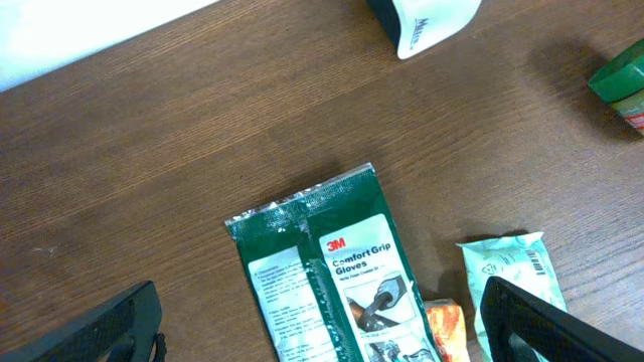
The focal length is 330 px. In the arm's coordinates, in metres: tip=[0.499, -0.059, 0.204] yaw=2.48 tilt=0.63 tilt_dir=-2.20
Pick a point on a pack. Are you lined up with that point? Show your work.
Pack: pixel (329, 275)
Where the gripper would land if lowered straight down: (325, 258)
Gap right in the picture: about 0.004 m
Gap up in the picture: about -0.013 m
Picture right, in the arm's axes = (cos(yaw), sin(yaw)) = (cos(2.48), sin(2.48)) = (-0.789, 0.614)
Picture up, in the arm's axes = (-sin(yaw), cos(yaw)) = (-0.614, -0.789)
Move = gap right * picture right + gap up * picture up = 0.004 * (-0.789, 0.614) + (-0.013) * (-0.614, -0.789) = (0.005, 0.013) m
Target = tip + move = (0.499, -0.059) + (0.005, 0.013) = (0.504, -0.046) m
Distance to move = sqrt(0.005^2 + 0.013^2) = 0.014 m
Lined up (within 0.02 m)? 0.014 < 0.02, so yes
